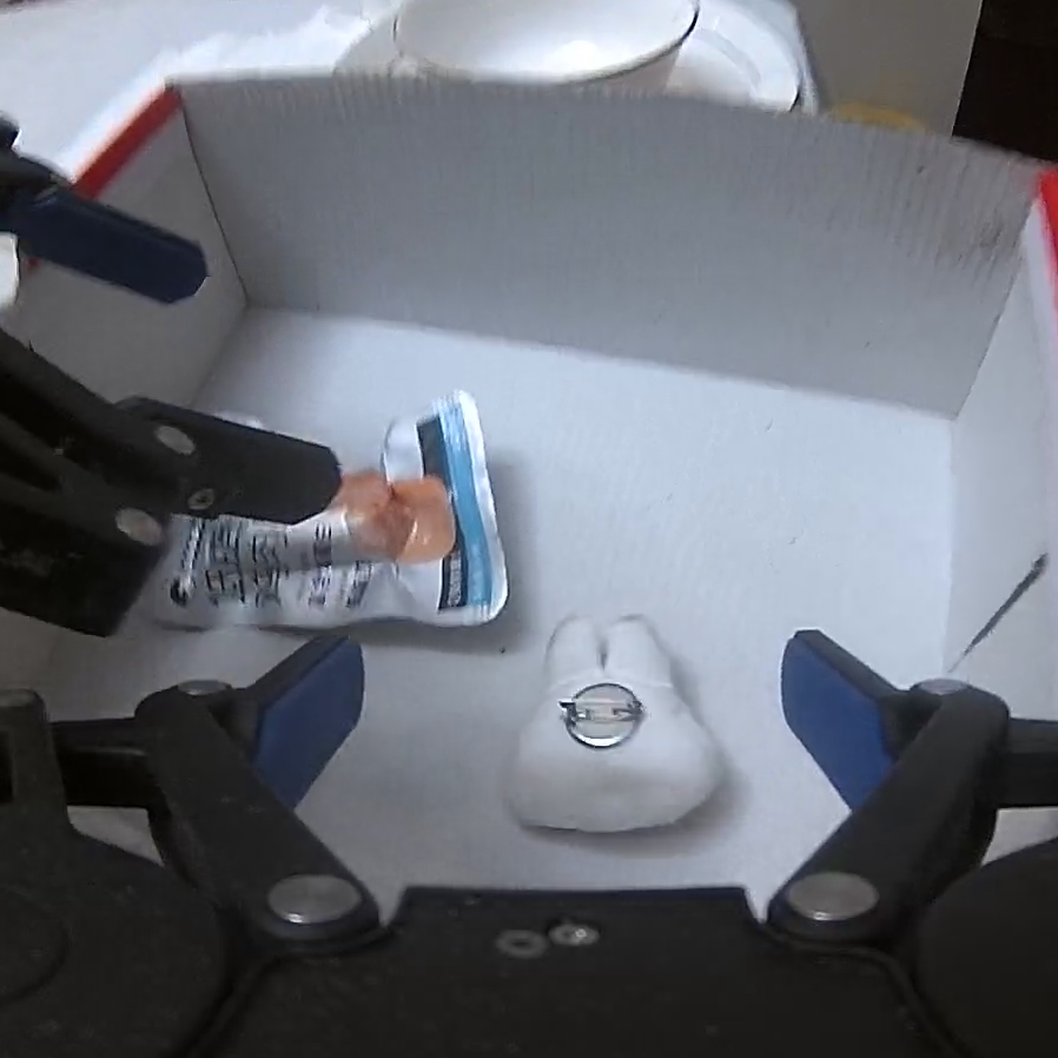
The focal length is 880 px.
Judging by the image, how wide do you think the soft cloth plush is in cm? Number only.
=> 4.3
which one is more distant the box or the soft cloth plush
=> box
